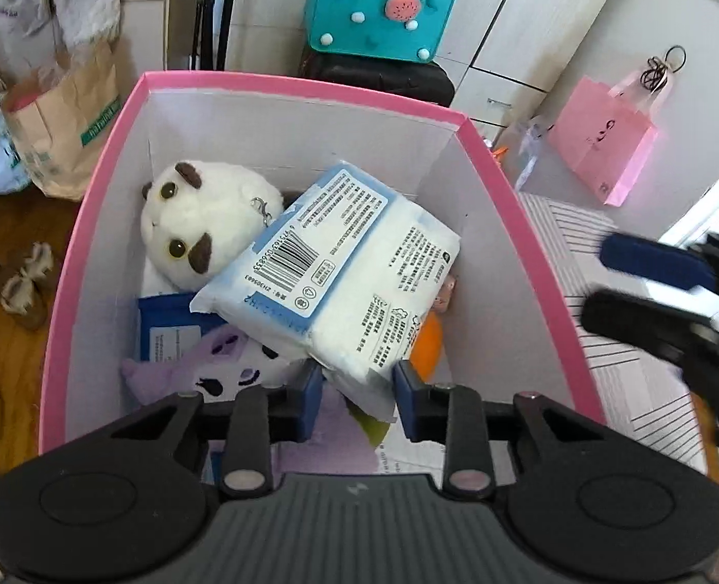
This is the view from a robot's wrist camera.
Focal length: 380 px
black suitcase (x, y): (379,81)
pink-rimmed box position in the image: (94,219)
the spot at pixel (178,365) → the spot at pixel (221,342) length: 2.5cm
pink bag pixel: (604,142)
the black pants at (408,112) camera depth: Black pants not visible
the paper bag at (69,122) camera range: 60.7cm
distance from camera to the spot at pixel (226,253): 18.1cm
